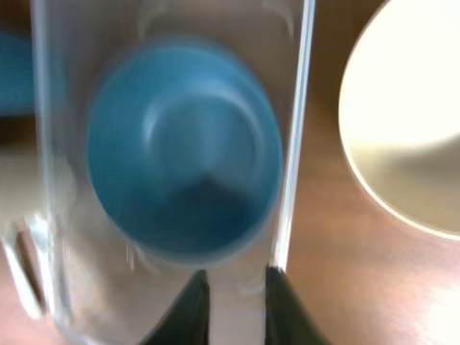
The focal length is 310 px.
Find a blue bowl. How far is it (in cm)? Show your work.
Position in the image: (185, 144)
Edge pixels: (87, 151), (281, 151)
Size in the image = 281 - 87 = 194 px
Physical size ≈ 17.2 cm
Distance from the camera = focal length · physical size / size in the image = 310 · 17.2 / 194 = 27.5 cm
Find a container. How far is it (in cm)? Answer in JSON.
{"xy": [112, 284], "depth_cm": 36.4}
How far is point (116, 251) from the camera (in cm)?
35.4
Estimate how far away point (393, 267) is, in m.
0.273
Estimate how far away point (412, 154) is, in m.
0.252
